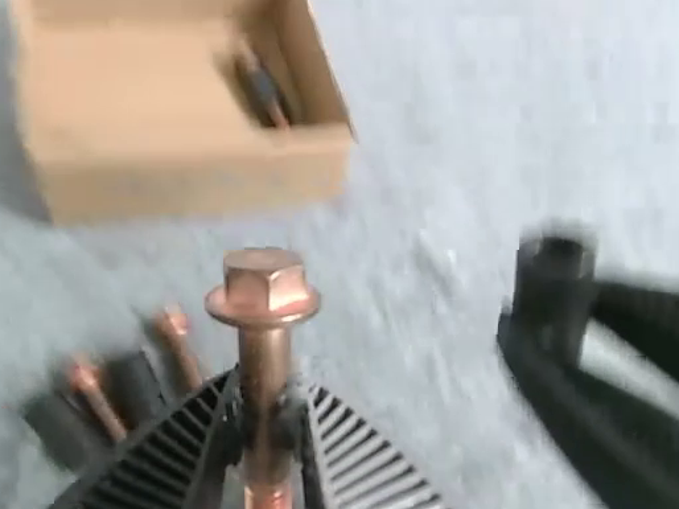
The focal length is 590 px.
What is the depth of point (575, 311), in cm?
14.7
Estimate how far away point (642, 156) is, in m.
0.37
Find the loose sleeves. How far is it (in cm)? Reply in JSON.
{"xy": [114, 398], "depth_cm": 26.0}
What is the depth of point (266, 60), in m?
0.36
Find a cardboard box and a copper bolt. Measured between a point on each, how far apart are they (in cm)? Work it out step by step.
Cardboard box: at (167, 146), depth ≈ 27.6 cm
Copper bolt: at (262, 358), depth ≈ 11.2 cm
Gap across the image ≈ 9.5 cm
Depth gap = 27.6 - 11.2 = 16.4 cm
Distance = √(gap across the image² + depth gap²) = √(9.5² + 16.4²) = 19.0 cm
